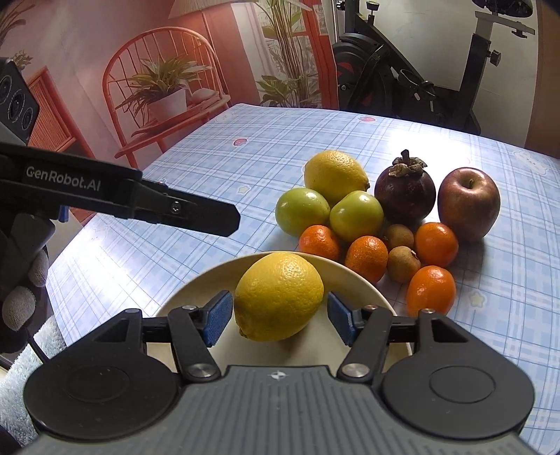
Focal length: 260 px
Quick one: depth of the spot at column 143, row 185 (m)?
Approximately 0.09 m.
How long would a straight line from the spot at column 61, row 187 to the spot at column 143, row 185 be (m)?
Approximately 0.03 m.
Which is more close to camera, the spot at column 322, row 250 or the spot at column 338, row 83?
The spot at column 322, row 250.
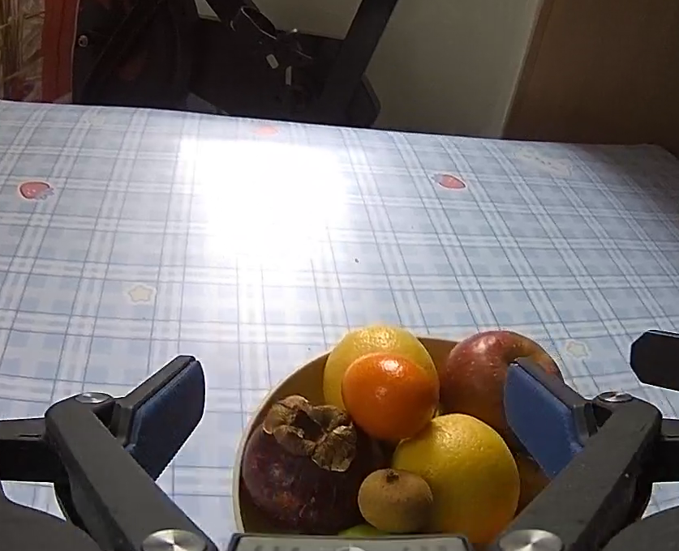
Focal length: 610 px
Quick one: depth of the spot at column 544, row 56 (m)?
Approximately 0.69 m.
How long would a straight line from the spot at column 423, row 360 to the spot at column 544, row 56 be (m)?
Approximately 0.55 m.
Which is more close to camera, the spot at column 331, row 230 or the spot at column 423, row 360?
The spot at column 423, row 360.
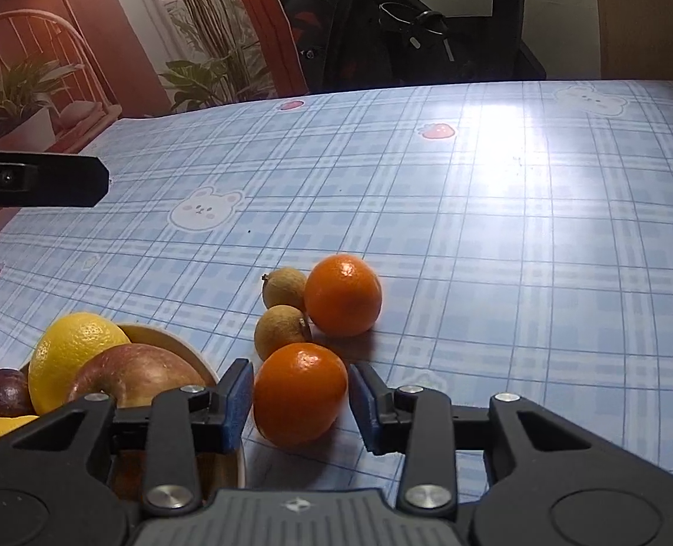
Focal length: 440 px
Quick one: depth of the spot at column 158, row 244 (m)?
Approximately 0.31 m.
How long would a straight line from the spot at column 362, row 541 to the spot at column 22, row 139 be (m)?
Approximately 0.99 m.
Which is more close to camera, the spot at column 22, row 139 or the spot at column 362, row 541?
The spot at column 362, row 541.
